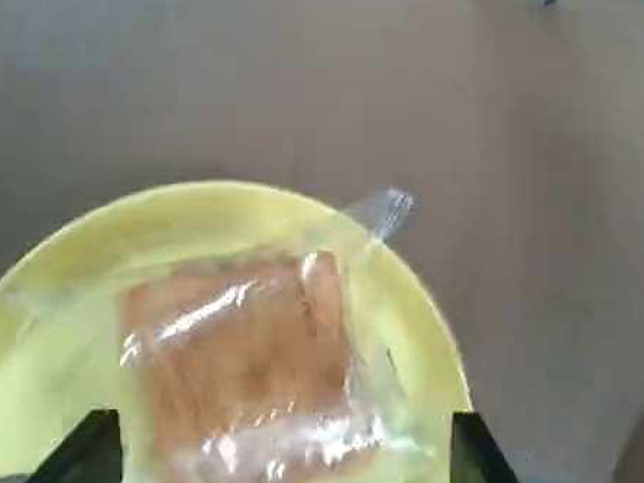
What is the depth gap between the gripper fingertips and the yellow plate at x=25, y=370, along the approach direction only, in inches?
~1.3 in
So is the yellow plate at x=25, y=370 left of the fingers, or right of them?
left
